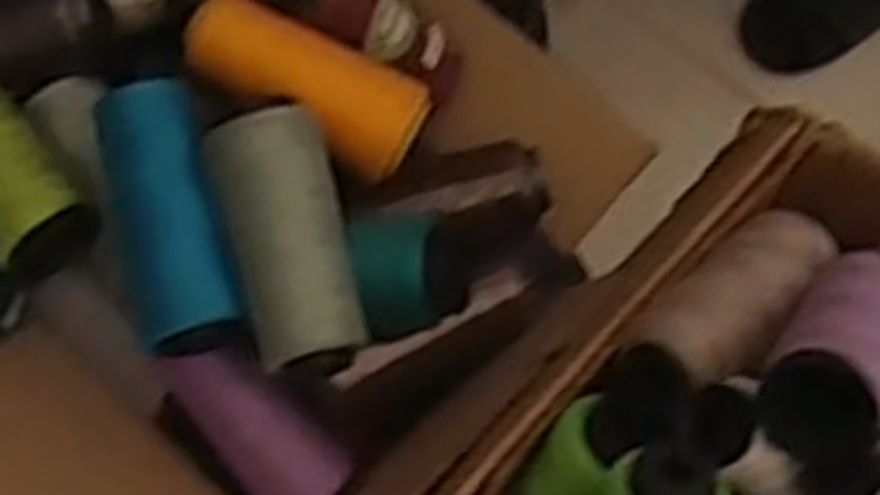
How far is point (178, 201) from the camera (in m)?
0.593
